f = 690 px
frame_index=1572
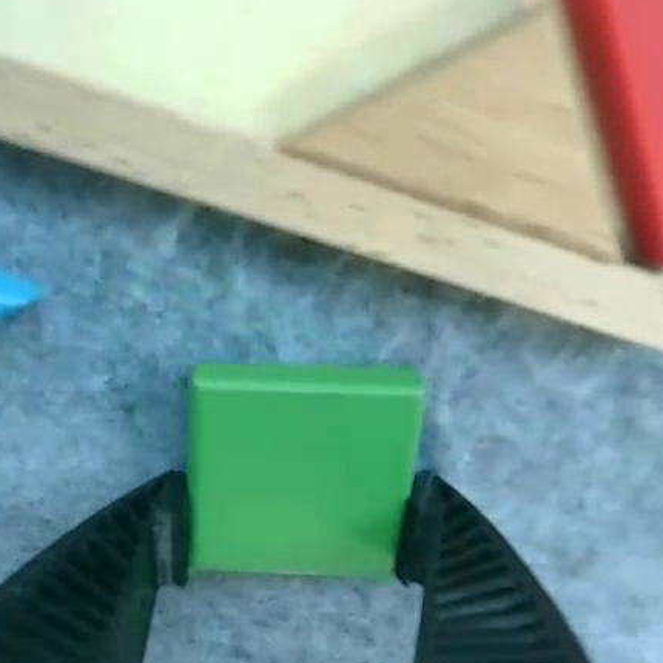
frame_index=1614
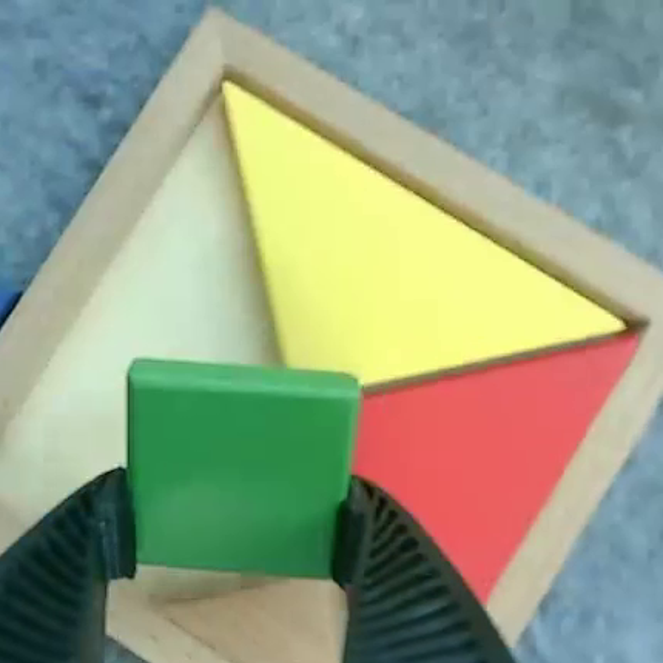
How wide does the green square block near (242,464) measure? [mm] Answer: 36mm
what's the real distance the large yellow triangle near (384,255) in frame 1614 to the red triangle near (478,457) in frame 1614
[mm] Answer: 45mm
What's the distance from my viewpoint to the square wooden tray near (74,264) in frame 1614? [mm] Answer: 146mm
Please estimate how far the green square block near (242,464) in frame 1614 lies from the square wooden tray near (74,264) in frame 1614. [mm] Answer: 63mm
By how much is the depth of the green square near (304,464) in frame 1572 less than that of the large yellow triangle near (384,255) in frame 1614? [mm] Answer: 39mm
